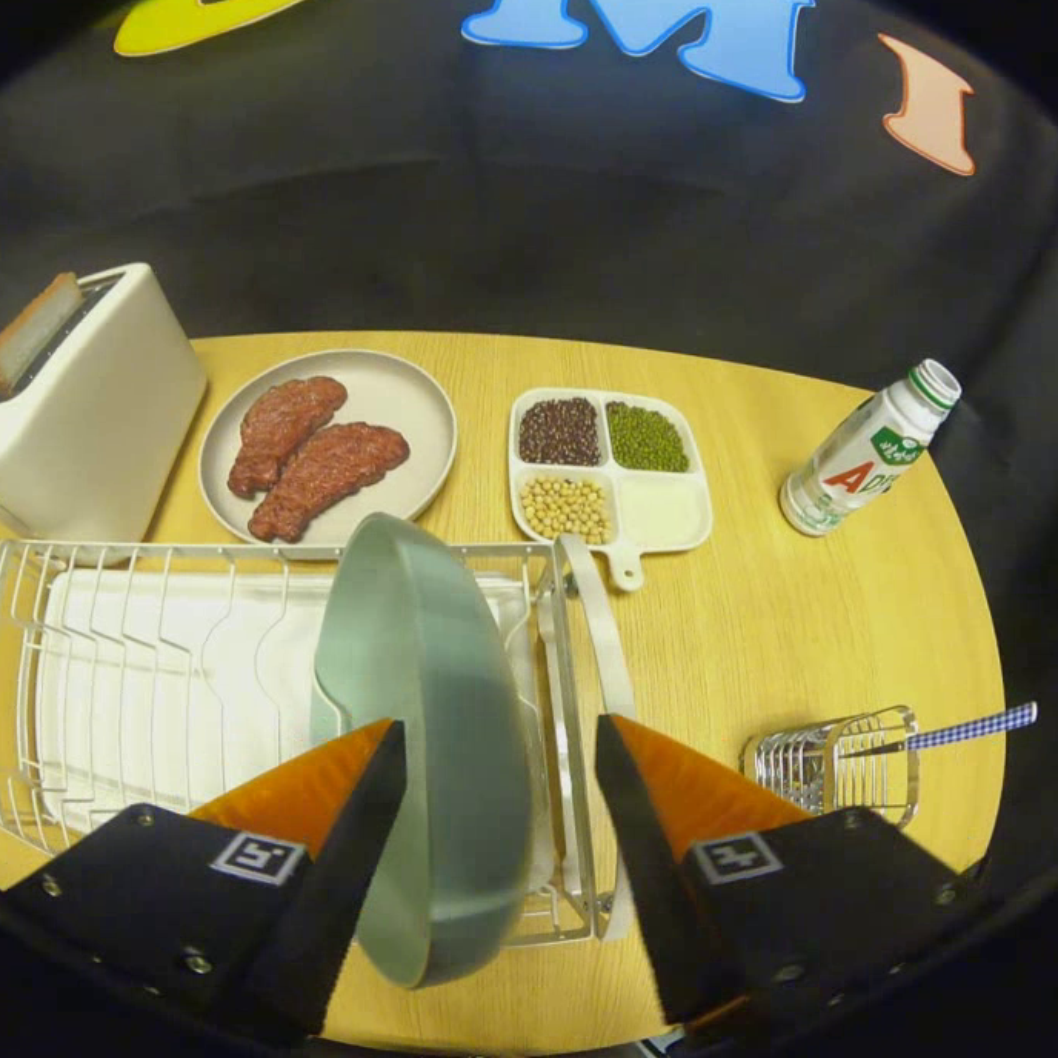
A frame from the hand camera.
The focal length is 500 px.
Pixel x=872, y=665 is 0.00 m above the table.
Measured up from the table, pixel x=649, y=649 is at 0.00 m.
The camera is 0.31 m above the table.
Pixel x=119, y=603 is 0.02 m above the table.
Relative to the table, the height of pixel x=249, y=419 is 0.03 m.
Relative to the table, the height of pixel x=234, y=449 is 0.02 m.
